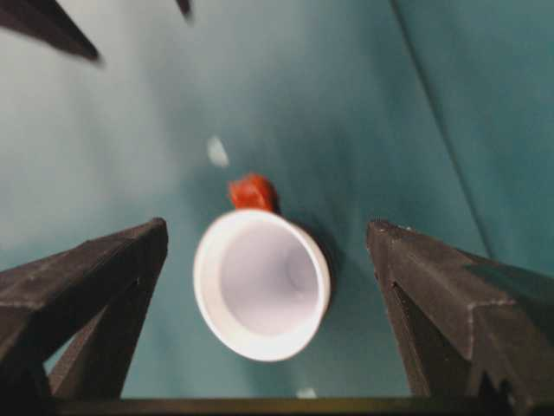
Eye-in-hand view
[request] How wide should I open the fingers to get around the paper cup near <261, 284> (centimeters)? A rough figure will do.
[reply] 8 cm.
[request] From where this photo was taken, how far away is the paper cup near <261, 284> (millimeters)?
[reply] 356 mm.
